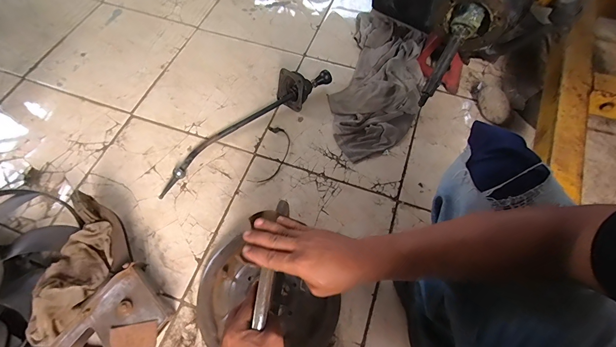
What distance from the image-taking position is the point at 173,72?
0.972 m

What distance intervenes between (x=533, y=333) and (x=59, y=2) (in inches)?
60.37

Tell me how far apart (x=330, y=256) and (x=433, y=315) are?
10.22 inches

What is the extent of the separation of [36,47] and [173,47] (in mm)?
431

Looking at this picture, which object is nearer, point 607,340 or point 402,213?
point 607,340

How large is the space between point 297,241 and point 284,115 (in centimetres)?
57.3

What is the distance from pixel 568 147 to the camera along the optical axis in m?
0.635

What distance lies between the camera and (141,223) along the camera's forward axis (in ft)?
2.536

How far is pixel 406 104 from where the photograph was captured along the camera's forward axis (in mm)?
874

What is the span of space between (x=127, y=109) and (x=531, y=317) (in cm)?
102.0

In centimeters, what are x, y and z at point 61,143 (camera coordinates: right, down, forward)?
(-68.2, -8.3, 85.8)

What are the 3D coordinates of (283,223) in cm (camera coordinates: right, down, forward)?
(-3.5, 7.2, 44.9)

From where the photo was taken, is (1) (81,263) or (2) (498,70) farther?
(2) (498,70)

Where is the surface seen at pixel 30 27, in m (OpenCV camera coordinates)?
(-0.916, -0.482, 1.024)

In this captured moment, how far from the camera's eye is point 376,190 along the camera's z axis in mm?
807

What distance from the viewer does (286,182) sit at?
82.2 cm

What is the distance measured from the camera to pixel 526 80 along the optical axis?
3.041 feet

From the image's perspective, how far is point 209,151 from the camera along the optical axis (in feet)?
2.824

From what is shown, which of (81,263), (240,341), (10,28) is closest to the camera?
(240,341)

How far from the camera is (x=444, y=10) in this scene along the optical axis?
0.653 m

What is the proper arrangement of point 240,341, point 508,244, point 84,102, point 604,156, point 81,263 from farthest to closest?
point 84,102 → point 604,156 → point 81,263 → point 240,341 → point 508,244

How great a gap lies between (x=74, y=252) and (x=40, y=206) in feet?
0.791
